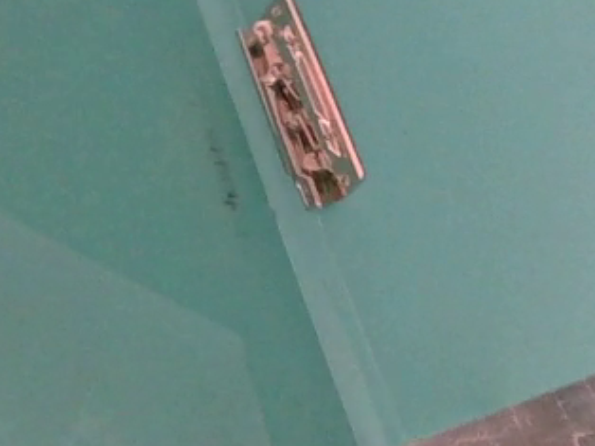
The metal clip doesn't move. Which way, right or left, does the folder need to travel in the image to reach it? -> left
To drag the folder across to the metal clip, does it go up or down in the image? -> down
